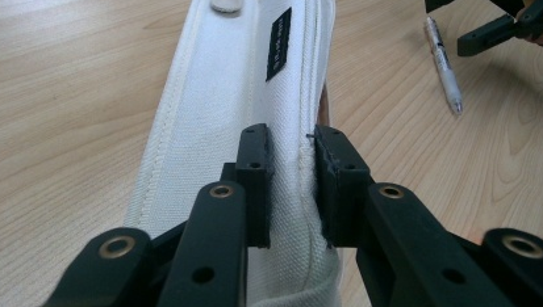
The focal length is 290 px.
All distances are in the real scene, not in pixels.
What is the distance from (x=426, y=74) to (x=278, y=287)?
11.19 inches

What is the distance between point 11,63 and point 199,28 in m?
0.120

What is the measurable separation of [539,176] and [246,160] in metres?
0.311

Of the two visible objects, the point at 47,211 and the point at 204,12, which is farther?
the point at 204,12

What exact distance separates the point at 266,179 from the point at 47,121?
15.3 cm

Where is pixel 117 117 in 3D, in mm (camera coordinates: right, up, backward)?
(-96, 23, -177)

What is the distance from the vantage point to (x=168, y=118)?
181 millimetres

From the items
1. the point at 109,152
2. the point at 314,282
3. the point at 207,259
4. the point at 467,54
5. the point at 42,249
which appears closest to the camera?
the point at 207,259

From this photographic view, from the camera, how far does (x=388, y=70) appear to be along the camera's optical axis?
27.8 centimetres

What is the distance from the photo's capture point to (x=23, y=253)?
13.2 cm

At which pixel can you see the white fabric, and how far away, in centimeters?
[230,95], 19.6 centimeters

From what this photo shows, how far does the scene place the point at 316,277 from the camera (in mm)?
89

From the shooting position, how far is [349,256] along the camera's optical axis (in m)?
0.174

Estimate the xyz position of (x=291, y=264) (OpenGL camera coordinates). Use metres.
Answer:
(0.006, -0.036, -0.092)

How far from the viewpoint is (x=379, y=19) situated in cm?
32.0

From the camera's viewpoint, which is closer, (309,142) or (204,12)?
(309,142)

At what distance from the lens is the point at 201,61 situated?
0.205 metres

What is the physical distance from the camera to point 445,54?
0.303 meters
